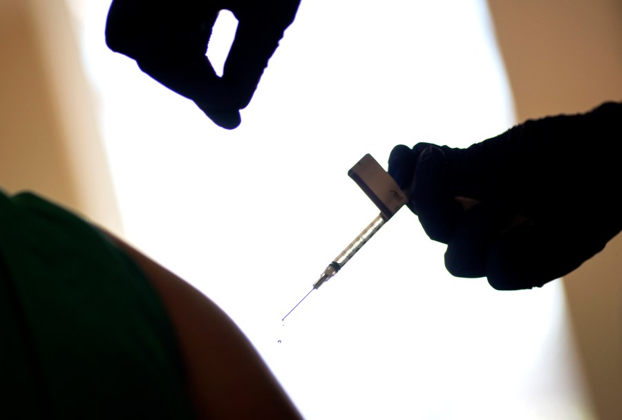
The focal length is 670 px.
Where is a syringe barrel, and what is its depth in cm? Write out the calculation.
Location: (360, 241)
Edges: (336, 264), (384, 216)
Apparent span = √((384 − 336)² + (264 − 216)²) = 68 px
Actual span ≈ 3.8 cm
Depth = focal length × actual span / apparent span = 670 × 3.8 / 68 = 37.4 cm
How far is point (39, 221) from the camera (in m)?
0.225
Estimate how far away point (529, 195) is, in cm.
34.6
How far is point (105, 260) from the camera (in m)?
0.225
